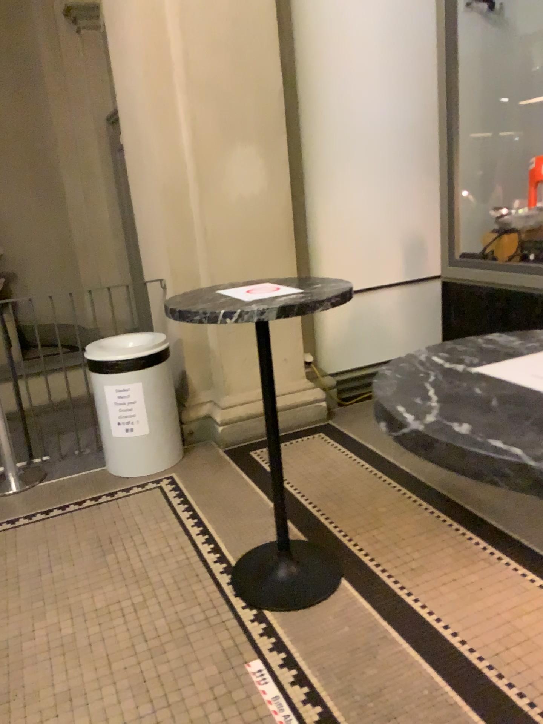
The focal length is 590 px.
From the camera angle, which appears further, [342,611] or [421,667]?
[342,611]

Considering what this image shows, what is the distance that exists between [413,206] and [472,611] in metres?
2.91

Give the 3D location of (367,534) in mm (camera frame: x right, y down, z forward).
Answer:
(415, 768, 2533)

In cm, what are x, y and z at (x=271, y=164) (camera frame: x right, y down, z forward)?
(1, -109, 342)

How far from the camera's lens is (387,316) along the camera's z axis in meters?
4.28

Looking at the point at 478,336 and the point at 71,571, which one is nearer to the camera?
the point at 478,336

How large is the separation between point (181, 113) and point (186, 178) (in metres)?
0.33

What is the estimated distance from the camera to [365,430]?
3602 millimetres

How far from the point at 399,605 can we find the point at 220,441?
175cm

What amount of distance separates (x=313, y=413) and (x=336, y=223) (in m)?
1.27

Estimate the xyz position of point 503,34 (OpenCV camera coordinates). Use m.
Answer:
(1.68, -2.30, 4.28)

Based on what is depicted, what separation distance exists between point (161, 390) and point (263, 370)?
114 centimetres

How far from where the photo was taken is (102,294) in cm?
360

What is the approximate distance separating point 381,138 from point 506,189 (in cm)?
116

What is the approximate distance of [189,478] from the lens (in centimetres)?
324

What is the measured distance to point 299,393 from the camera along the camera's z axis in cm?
383

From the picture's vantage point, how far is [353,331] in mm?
4195

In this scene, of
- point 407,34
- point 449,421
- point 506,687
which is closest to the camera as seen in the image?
point 449,421

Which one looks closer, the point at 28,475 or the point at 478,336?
the point at 478,336

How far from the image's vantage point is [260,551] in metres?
2.43

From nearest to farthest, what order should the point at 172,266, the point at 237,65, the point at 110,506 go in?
the point at 110,506, the point at 237,65, the point at 172,266

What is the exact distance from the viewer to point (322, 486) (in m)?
2.99

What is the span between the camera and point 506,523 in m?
2.37
